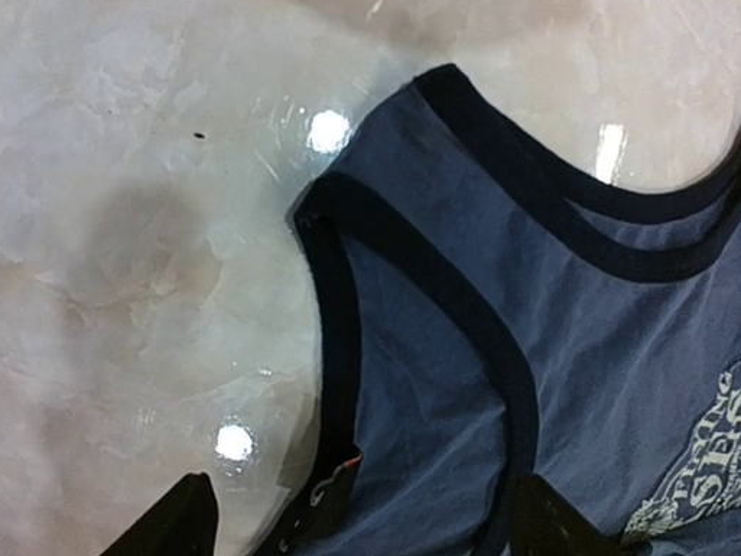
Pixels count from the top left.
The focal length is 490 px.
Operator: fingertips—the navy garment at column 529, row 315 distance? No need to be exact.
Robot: Roughly 0.13 metres
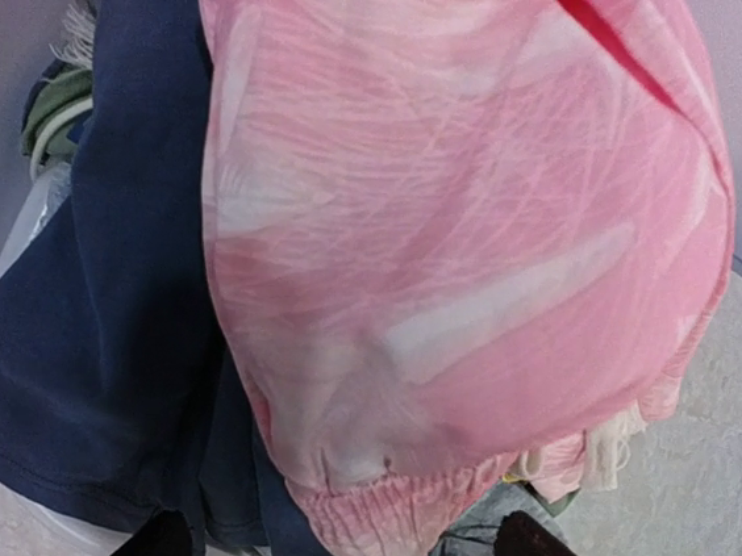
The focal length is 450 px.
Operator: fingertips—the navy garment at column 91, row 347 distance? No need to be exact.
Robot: Roughly 0.09 metres
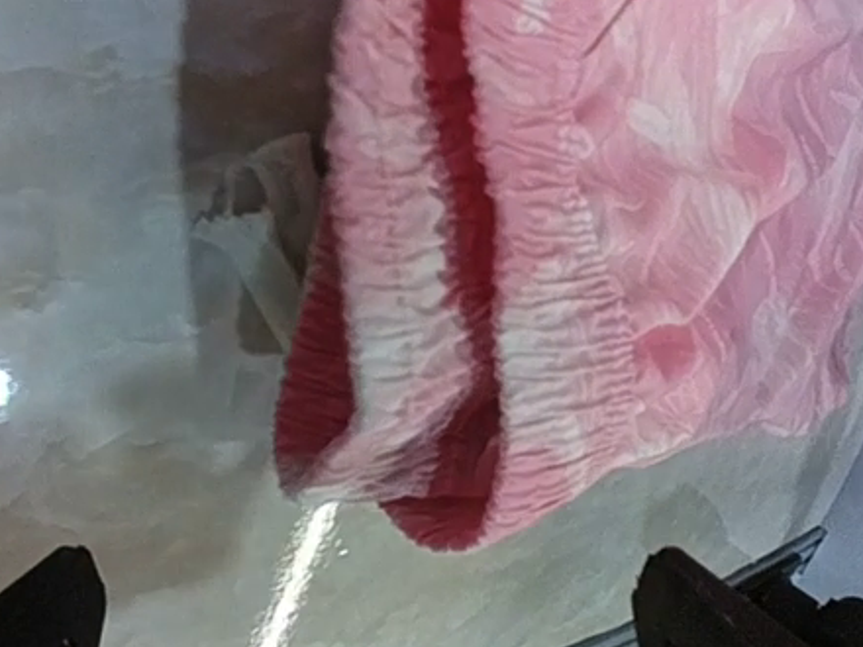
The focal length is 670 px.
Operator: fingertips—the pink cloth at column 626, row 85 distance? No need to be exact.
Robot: Roughly 0.15 metres
